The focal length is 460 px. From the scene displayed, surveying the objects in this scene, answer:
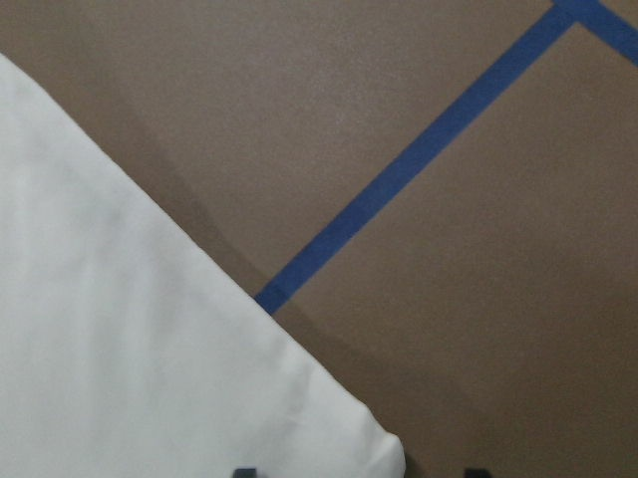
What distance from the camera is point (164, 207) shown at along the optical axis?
0.617ft

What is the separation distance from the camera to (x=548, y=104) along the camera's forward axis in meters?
0.162

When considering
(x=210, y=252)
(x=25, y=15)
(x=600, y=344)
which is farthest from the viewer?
(x=25, y=15)

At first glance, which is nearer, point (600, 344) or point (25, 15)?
point (600, 344)

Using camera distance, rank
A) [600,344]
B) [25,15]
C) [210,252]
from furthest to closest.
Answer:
1. [25,15]
2. [210,252]
3. [600,344]

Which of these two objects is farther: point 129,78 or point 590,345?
point 129,78

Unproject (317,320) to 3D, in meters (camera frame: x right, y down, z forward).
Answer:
(-0.001, 0.030, 0.169)

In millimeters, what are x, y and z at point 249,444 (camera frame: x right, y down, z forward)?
(-25, 74, 164)

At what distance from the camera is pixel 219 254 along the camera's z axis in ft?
0.592

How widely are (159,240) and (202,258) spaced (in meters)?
0.021

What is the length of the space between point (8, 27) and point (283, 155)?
15.6 cm

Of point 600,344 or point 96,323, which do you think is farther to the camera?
point 96,323

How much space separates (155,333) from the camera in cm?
17.9

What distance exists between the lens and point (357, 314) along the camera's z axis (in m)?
0.166

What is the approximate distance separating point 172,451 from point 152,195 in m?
0.099

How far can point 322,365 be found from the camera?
0.544 feet

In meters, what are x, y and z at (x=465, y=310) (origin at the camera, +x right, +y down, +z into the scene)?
(0.050, 0.025, 0.159)

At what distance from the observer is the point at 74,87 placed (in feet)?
0.674

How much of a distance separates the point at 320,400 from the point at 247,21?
6.04 inches

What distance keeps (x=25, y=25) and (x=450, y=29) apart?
7.64 inches

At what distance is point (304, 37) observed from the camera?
185 mm

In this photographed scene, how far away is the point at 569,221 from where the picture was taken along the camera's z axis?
0.512ft

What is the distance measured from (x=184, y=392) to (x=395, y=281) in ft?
0.289
